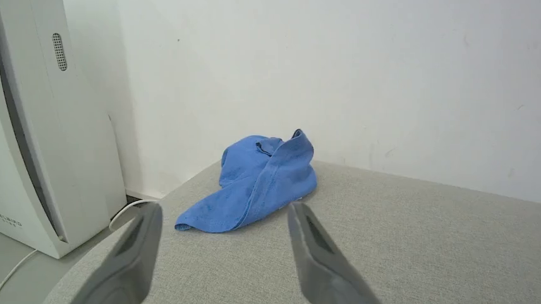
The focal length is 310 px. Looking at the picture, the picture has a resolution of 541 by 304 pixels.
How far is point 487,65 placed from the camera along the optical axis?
2.030 ft

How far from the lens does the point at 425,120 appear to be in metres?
0.69

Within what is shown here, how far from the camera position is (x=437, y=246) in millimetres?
359

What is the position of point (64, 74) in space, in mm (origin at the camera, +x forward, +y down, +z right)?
(731, -195, -510)

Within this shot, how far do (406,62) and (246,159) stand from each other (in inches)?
16.20

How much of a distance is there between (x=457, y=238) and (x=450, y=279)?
78 millimetres

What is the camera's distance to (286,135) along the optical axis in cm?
80.9

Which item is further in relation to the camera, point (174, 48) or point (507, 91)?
point (174, 48)

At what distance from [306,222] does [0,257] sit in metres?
1.16

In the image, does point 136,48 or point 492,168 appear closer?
point 492,168

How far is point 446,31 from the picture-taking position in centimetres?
62.5

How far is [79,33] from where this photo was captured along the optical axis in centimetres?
95.5

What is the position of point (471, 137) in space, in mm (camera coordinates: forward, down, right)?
(670, -29, 399)

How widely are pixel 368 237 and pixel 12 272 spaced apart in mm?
977

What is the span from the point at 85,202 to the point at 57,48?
0.44 m

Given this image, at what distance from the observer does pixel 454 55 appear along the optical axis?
63.3 cm

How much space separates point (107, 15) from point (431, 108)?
34.95 inches

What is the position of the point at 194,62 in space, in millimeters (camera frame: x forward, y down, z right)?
(840, -242, -206)

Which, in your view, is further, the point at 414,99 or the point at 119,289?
the point at 414,99

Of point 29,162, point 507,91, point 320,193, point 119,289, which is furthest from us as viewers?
point 29,162

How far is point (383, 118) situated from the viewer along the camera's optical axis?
2.360 ft

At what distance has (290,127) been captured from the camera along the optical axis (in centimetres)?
80.1

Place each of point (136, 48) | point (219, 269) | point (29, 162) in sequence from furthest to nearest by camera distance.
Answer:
point (136, 48) → point (29, 162) → point (219, 269)
